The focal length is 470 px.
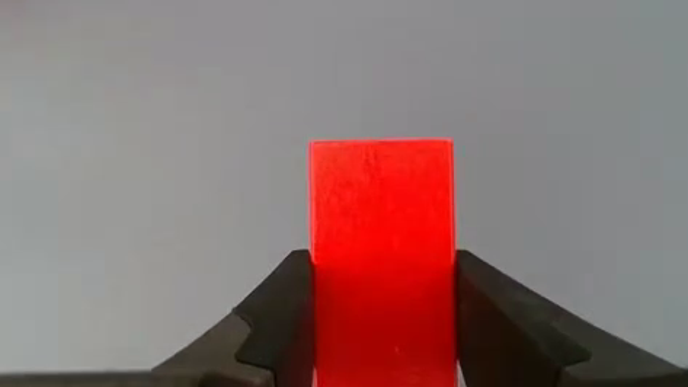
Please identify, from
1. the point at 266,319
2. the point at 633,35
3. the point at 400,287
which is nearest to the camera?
the point at 266,319

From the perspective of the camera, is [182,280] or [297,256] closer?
[297,256]

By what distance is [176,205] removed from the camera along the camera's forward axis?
0.621ft

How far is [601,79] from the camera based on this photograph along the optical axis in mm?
166

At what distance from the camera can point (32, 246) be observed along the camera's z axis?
0.199 meters

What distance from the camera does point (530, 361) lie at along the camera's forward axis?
0.066 meters

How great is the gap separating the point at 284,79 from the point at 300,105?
1.1 centimetres

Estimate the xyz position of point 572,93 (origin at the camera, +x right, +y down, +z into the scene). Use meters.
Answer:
(0.082, -0.036, 0.168)

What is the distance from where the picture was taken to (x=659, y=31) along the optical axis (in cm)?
16.1

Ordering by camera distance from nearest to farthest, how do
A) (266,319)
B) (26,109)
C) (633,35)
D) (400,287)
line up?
(266,319)
(400,287)
(633,35)
(26,109)

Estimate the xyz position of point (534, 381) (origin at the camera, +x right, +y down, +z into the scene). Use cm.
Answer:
(2.6, 2.6, 6.5)

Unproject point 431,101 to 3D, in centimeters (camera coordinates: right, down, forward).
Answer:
(3.2, -3.4, 17.3)

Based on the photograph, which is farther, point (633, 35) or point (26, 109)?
point (26, 109)

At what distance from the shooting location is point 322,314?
9.8 centimetres

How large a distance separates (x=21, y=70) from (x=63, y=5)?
32 millimetres

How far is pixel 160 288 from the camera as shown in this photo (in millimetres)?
196

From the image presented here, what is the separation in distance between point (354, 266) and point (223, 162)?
4.02 inches

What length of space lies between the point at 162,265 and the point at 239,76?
8.4 cm

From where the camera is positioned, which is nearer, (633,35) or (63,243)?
(633,35)

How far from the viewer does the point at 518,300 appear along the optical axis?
0.077 meters

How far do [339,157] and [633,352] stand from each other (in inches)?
2.44

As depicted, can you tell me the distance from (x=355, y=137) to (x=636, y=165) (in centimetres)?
10.3

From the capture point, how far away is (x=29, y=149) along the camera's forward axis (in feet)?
0.626
